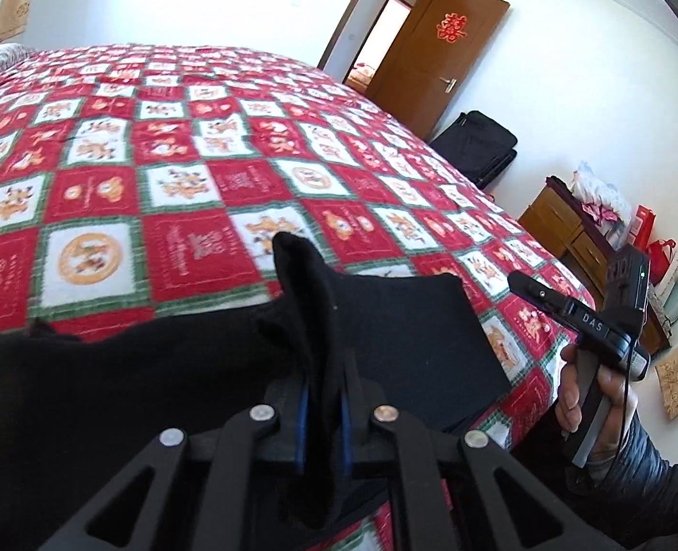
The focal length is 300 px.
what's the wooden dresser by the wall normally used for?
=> It's used for storing clothes and other household items in its drawers.
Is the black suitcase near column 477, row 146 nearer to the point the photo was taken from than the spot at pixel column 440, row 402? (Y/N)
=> N
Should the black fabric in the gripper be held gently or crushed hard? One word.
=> Gently
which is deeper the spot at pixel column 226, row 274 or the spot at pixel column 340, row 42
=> the spot at pixel column 340, row 42
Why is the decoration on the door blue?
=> It isn't blue, it's red.
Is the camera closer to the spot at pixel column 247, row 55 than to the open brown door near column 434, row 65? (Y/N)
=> Y
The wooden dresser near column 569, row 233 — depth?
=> approximately 123.3 centimetres
